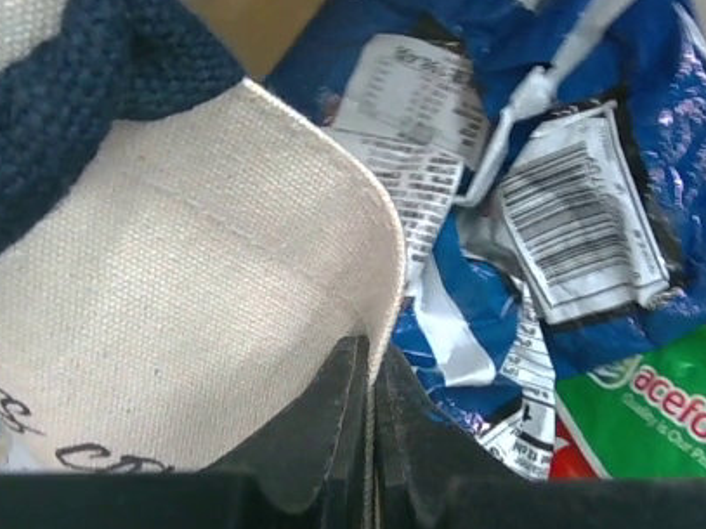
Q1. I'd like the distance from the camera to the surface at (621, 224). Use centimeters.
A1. 17.8 cm.

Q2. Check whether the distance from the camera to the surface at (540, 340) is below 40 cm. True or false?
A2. True.

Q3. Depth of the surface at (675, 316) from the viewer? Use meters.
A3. 0.181 m.

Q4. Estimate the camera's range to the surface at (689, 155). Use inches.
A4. 6.7 in.

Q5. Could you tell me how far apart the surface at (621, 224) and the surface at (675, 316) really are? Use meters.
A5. 0.030 m.

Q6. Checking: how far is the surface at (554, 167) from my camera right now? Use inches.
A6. 7.3 in.

